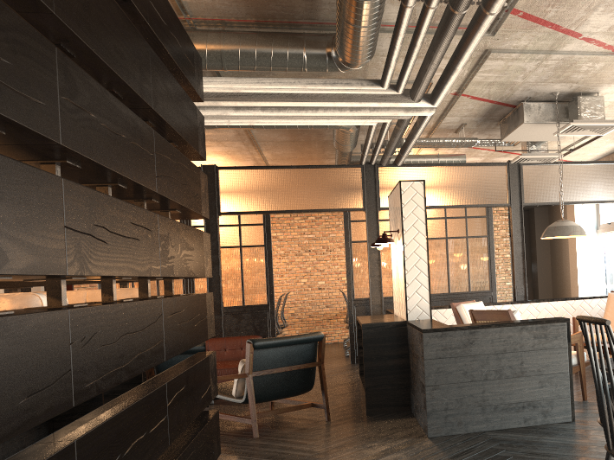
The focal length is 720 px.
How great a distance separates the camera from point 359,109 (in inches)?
261

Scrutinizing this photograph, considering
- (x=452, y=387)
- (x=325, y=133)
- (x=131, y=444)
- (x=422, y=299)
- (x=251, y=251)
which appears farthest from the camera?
(x=251, y=251)

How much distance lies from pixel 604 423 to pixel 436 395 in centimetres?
268

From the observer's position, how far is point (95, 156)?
9.05 feet

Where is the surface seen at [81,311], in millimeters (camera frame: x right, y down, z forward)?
(-659, 257, 2507)

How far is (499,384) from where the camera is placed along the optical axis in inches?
211

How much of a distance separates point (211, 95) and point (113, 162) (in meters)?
3.28

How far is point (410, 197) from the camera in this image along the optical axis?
665cm

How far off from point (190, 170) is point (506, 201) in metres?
6.09

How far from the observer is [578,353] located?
6107 mm

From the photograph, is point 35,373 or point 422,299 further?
point 422,299

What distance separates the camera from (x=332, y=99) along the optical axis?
6141mm

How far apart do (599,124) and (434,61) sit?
2980 millimetres

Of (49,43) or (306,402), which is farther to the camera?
(306,402)

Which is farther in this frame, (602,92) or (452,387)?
(602,92)

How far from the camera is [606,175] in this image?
963 cm

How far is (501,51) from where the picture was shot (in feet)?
19.5

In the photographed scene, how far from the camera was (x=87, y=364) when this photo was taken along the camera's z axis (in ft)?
8.30

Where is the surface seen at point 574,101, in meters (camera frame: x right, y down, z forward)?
(2.79, -1.40, 7.36)

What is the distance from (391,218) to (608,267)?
273 inches

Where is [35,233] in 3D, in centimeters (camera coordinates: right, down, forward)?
(-68, 1, 219)

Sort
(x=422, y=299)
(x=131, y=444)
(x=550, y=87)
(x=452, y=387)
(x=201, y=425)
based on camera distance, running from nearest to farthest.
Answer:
(x=131, y=444) < (x=201, y=425) < (x=452, y=387) < (x=422, y=299) < (x=550, y=87)

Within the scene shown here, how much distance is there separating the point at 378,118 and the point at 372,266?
323cm
